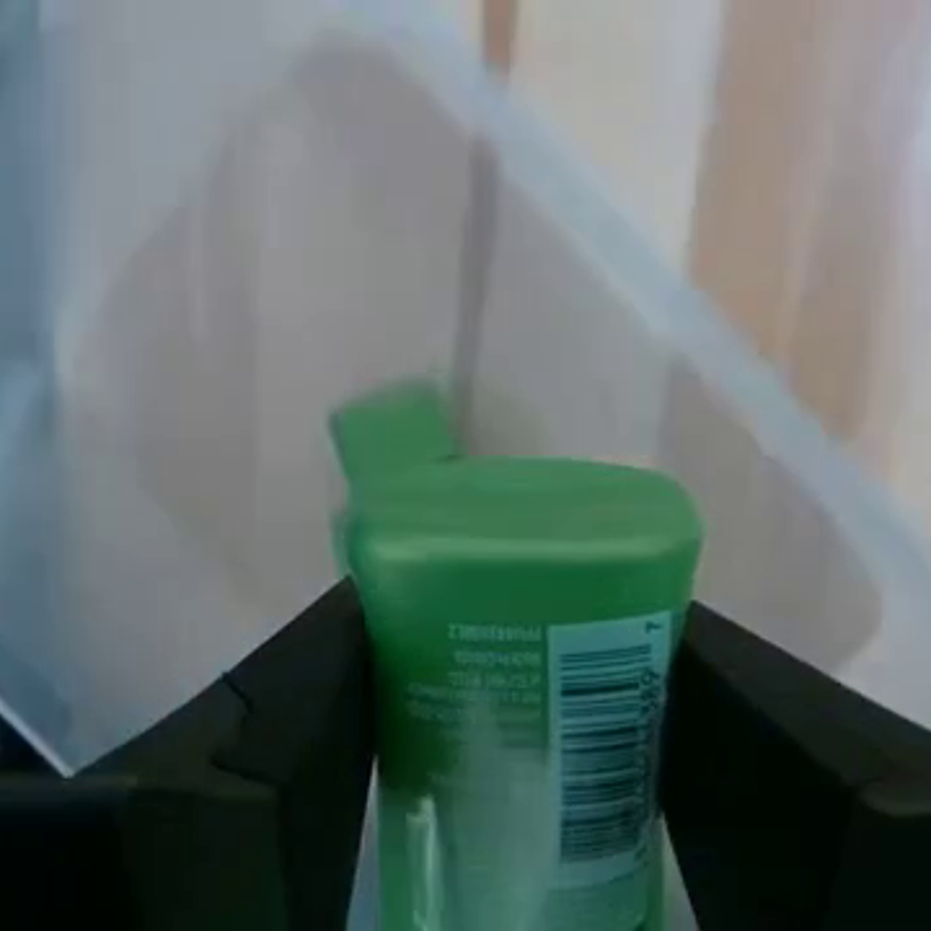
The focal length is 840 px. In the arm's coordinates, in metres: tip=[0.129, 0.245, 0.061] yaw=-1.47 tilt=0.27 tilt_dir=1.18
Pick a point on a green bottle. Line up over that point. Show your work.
Green bottle: at (521, 645)
Going straight down, the gripper lands at: (508, 611)
Offset right in the image ≈ 0.006 m
Offset up in the image ≈ 0.008 m, after correcting for the viewing angle (in raw pixels, the point is below the landing spot)
Image right, in the arm's axes = (cos(yaw), sin(yaw)) = (cos(-1.47), sin(-1.47)) = (0.101, -0.995)
Image up, in the arm's axes = (-sin(yaw), cos(yaw)) = (0.995, 0.101)
Move = offset right × image right + offset up × image up = 0.006 × (0.101, -0.995) + 0.008 × (0.995, 0.101) = (0.009, -0.005) m
Goal = tip + move = (0.129, 0.245) + (0.009, -0.005) = (0.138, 0.240) m
Distance to move = √(0.009² + (-0.005)²) = 0.010 m
Lined up to begin with (within 0.02 m)? 0.010 < 0.02, so yes
